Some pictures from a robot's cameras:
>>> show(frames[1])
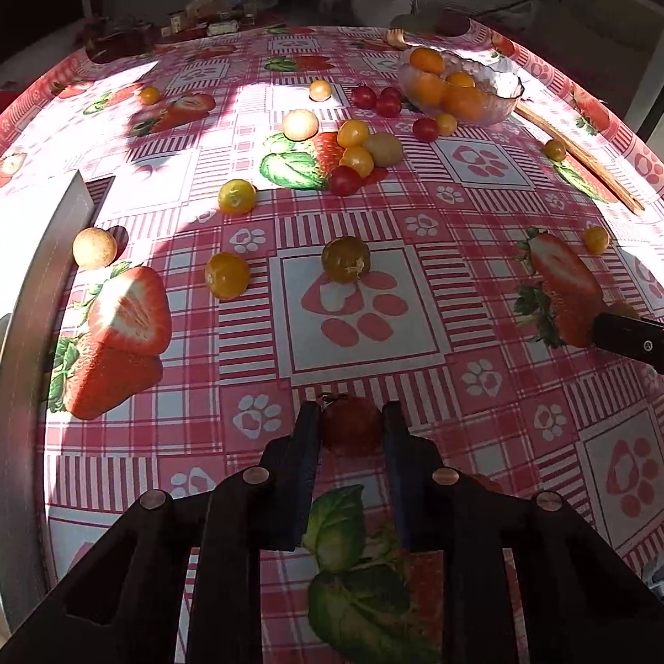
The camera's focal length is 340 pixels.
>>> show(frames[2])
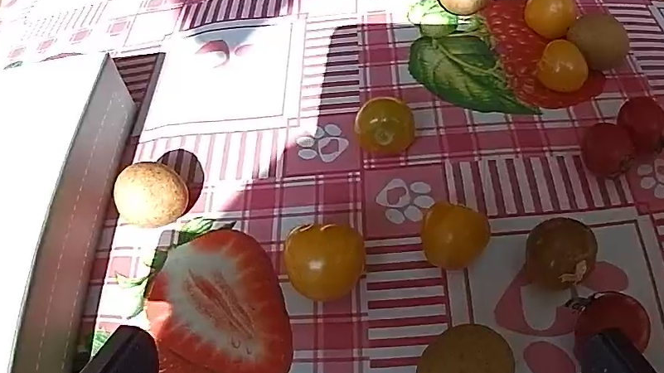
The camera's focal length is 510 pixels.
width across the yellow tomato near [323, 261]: 2.4 centimetres
